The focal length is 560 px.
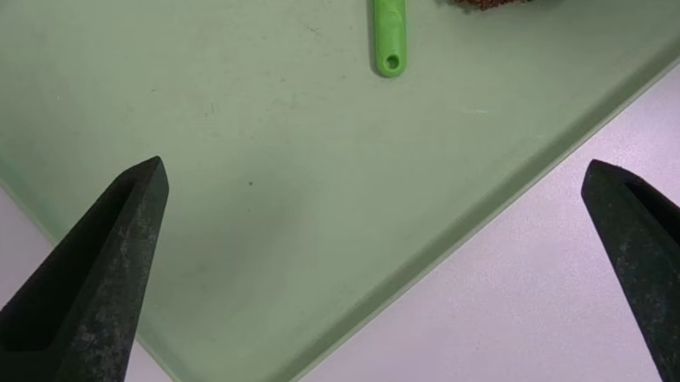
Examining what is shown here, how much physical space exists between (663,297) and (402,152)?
0.596 feet

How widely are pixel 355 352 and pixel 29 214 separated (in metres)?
0.172

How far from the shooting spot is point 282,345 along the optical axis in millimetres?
276

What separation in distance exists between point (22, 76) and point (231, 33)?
0.103m

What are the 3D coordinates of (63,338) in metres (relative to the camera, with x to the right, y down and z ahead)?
(-0.037, 0.020, 0.075)

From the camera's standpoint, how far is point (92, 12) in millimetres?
266

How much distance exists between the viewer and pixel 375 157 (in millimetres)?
271

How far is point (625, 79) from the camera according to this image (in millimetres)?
270

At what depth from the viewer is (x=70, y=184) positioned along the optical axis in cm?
27.0

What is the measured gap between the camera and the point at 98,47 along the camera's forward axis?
0.267 m

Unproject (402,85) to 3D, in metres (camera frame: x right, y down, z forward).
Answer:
(0.030, -0.051, 0.269)

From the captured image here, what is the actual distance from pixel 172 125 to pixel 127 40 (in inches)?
1.79

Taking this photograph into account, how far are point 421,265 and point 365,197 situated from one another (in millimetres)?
43

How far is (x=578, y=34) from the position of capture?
26.8 centimetres

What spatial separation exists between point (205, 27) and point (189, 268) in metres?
0.117

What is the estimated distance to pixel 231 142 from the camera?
0.885 feet

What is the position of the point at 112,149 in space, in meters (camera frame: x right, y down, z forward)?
(-0.110, -0.020, 0.270)

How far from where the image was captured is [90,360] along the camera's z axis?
3.16 inches
